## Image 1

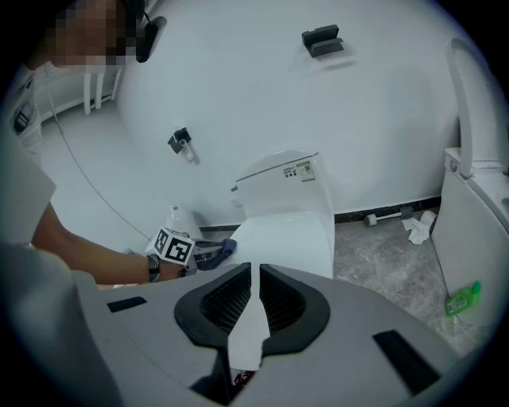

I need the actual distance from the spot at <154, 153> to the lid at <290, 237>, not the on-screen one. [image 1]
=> 1.628 m.
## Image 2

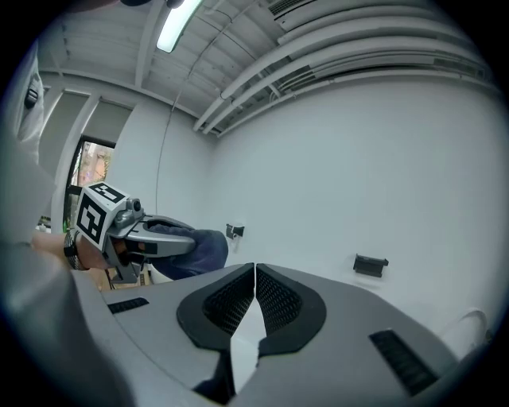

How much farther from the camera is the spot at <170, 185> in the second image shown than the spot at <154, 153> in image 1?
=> 0.462 m.
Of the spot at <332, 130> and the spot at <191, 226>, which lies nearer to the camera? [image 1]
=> The spot at <332, 130>.
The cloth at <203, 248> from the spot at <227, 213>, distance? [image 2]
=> 1.241 m.
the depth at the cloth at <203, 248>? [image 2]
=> 0.167 m.
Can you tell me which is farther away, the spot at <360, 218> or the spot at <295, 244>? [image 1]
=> The spot at <360, 218>.
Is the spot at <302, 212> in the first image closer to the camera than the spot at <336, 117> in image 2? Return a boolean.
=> True
